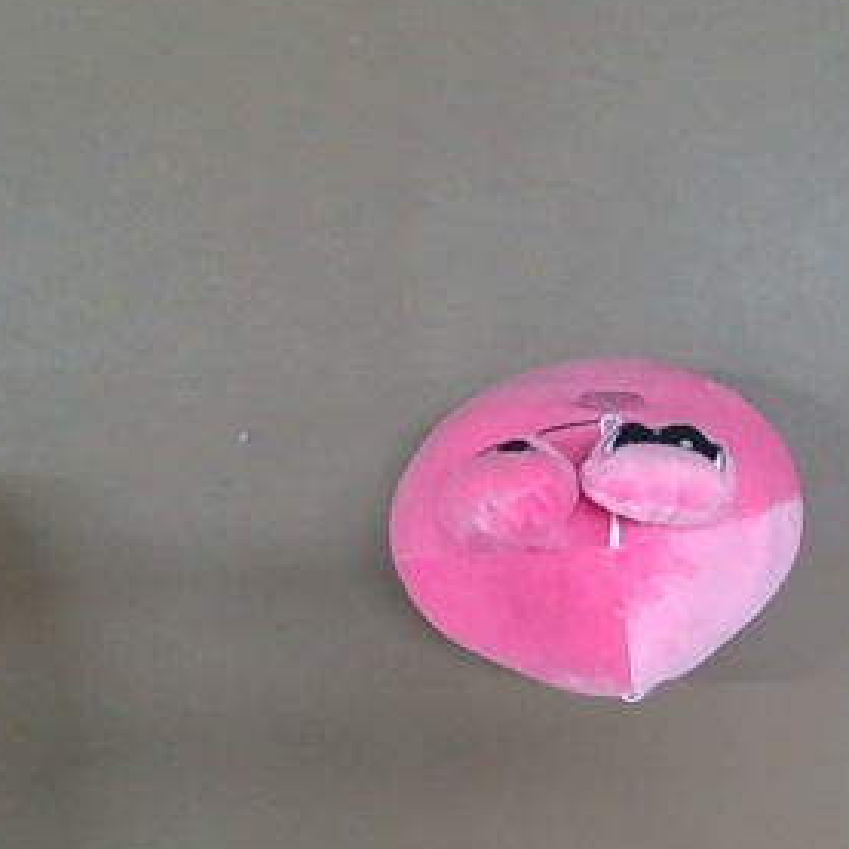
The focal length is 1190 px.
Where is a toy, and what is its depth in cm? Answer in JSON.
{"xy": [602, 544], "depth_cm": 47.0}
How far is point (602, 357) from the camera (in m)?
0.61
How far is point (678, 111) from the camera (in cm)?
59.1
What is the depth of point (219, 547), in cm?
64.4
